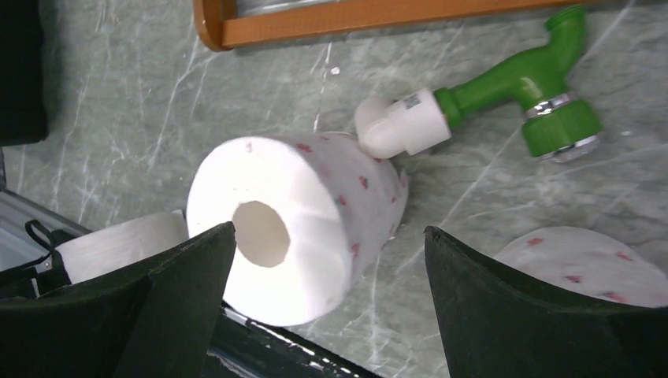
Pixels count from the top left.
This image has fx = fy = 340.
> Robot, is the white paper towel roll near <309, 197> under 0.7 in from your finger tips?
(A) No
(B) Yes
(A)
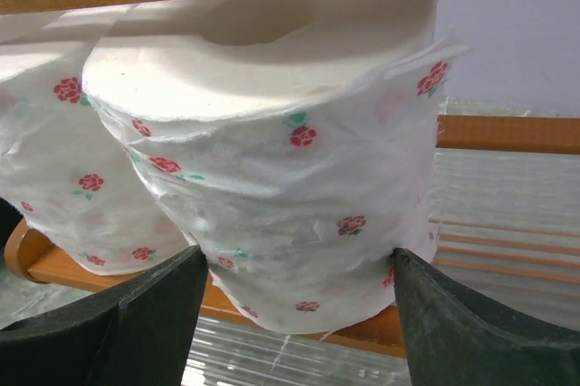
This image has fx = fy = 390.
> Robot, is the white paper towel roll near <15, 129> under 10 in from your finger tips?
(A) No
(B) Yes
(B)
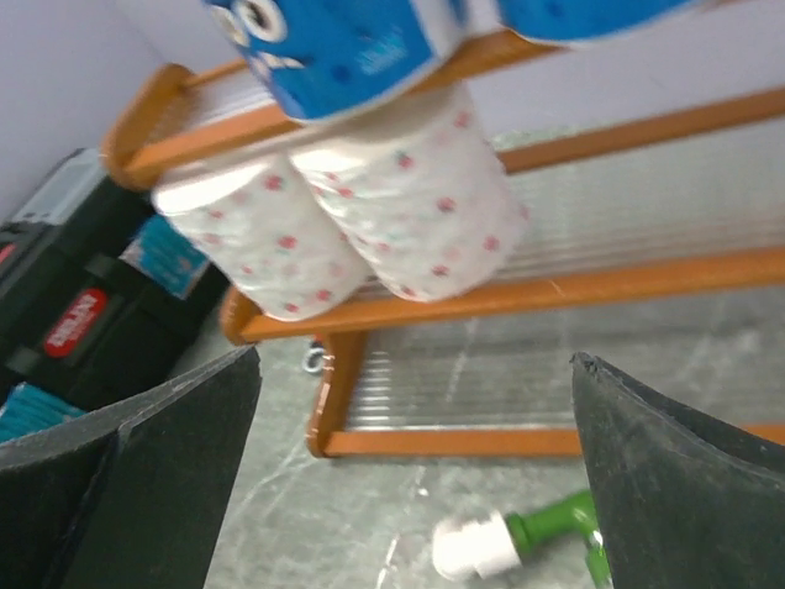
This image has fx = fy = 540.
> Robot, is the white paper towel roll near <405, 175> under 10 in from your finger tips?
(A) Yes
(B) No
(A)
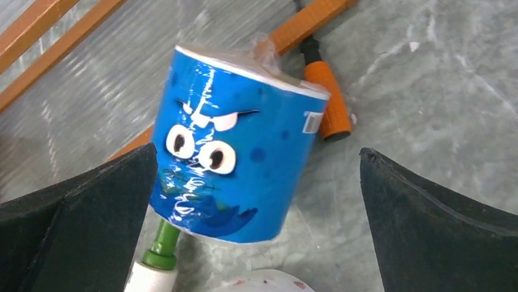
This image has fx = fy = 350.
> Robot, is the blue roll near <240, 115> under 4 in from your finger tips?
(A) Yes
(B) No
(A)
